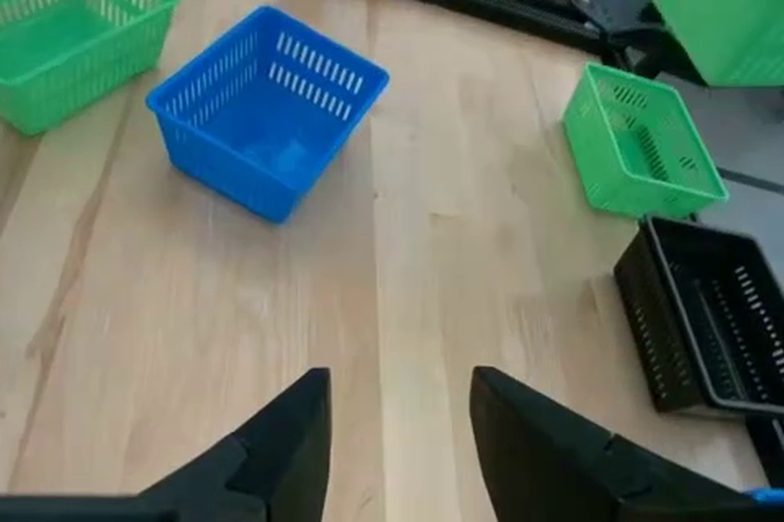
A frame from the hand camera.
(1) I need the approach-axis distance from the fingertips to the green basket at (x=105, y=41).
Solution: 27.9 cm.
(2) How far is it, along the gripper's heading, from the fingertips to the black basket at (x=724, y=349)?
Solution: 28.8 cm.
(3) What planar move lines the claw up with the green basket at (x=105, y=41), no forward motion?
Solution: 16.8 cm left, 9.2 cm up.
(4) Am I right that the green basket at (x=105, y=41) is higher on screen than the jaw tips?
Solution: Yes.
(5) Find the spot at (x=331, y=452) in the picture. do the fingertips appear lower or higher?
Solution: Higher.
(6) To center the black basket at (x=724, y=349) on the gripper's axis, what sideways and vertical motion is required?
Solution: 29.0 cm right, 13.1 cm down.
